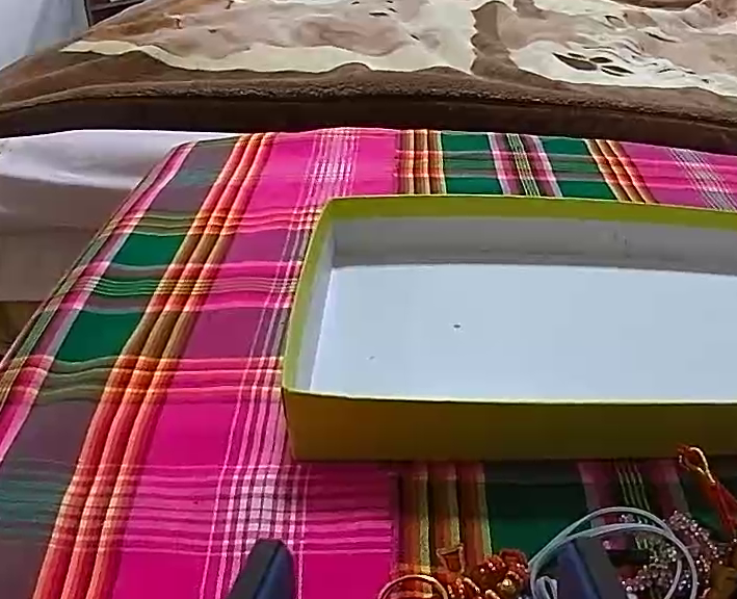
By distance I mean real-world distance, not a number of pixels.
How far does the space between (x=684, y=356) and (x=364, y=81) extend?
45.8 cm

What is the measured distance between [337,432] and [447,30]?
99.6cm

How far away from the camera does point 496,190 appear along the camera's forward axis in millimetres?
407

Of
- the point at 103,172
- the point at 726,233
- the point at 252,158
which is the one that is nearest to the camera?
the point at 726,233

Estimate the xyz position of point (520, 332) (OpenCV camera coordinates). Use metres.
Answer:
(0.068, 0.014, 0.282)

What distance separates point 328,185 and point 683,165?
0.876ft

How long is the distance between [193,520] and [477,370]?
12.9 centimetres

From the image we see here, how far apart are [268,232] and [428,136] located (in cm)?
17.0

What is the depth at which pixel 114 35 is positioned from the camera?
914 millimetres

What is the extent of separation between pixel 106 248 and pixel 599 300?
27.7cm

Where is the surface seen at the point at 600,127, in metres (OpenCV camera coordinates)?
(0.222, -0.174, 0.584)

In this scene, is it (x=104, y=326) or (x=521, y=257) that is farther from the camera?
(x=521, y=257)

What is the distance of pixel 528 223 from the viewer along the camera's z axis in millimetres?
329

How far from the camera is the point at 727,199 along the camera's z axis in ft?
1.326

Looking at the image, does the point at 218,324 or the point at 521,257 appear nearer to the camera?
the point at 218,324

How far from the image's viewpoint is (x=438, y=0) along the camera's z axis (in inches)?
50.19

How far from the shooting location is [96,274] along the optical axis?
335mm

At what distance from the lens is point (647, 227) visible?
12.78 inches

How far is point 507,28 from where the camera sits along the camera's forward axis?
1101 mm

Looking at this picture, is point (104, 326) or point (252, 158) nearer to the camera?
point (104, 326)

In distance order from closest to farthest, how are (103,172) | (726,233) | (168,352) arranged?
(168,352) < (726,233) < (103,172)

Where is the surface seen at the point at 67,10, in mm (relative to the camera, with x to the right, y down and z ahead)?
(-1135, -1111, 2043)

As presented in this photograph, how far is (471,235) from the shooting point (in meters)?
0.333
